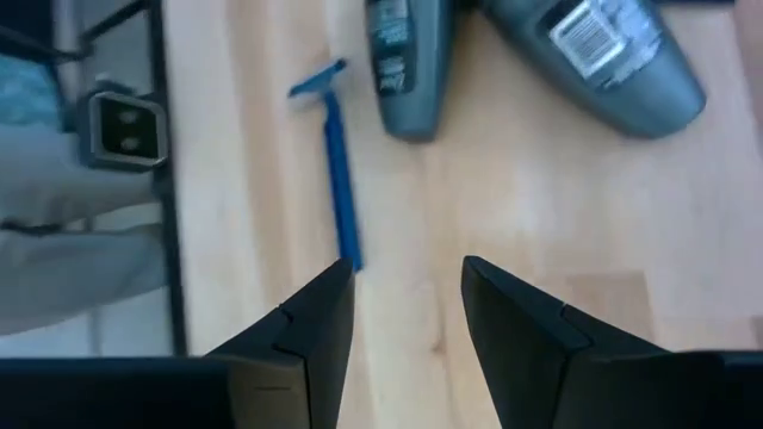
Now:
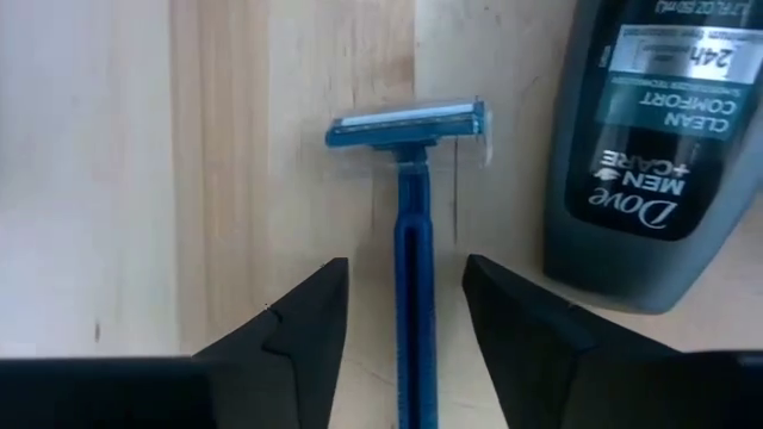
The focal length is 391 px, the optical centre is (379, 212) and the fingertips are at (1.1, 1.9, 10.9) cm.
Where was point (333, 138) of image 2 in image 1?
[291, 94]
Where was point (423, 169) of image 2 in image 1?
[330, 94]
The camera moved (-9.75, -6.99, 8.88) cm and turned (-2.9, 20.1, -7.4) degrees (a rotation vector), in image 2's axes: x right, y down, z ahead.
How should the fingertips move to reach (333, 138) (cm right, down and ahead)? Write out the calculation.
In image 1: (291, 94)
Lens distortion: small
With the camera's turn undone = (291, 94) rotated by (2.9, -20.1, 7.4) degrees = (146, 30)
Parallax in x = 146 − 333 = -187 px
Pixels from centre = 146 − 379 = -233 px
Depth = (focal length × move right − pixels from centre × move ahead) / parallax = (391 × (-9.75) − (-233) × 8.88) / (-187) = (-3812.25 − (-2069.04)) / (-187) = -1743.21 / (-187) = 9.3 cm
Right of the camera = (x − centre x) × depth / focal length = (333 − 379) × 9.3 / 391 = -1.1 cm
Down from the camera = (y − centre y) × depth / focal length = (138 − 212) × 9.3 / 391 = -1.8 cm
From the fingertips = (right, down, depth) − fingertips = (-1.1, -1.8, 9.3) − (1.1, 1.9, 10.9) = (-2.2, -3.7, -1.6) cm
Is that point where the fingertips would close? no
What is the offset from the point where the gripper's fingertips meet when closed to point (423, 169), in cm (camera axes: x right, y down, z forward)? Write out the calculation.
In image 1: (330, 94)
Lens distortion: small
With the camera's turn undone = (330, 94) rotated by (2.9, -20.1, 7.4) degrees = (196, 42)
Parallax in x = 196 − 423 = -227 px
Pixels from centre = 196 − 379 = -183 px
Depth = (focal length × move right − pixels from centre × move ahead) / parallax = (391 × (-9.75) − (-183) × 8.88) / (-227) = (-3812.25 − (-1625.04)) / (-227) = -2187.21 / (-227) = 9.6 cm
Right of the camera = (x − centre x) × depth / focal length = (423 − 379) × 9.6 / 391 = 1.1 cm
Down from the camera = (y − centre y) × depth / focal length = (169 − 212) × 9.6 / 391 = -1.1 cm
From the fingertips = (right, down, depth) − fingertips = (1.1, -1.1, 9.6) − (1.1, 1.9, 10.9) = (0.0, -3.0, -1.3) cm
Is that point where the fingertips would close? no
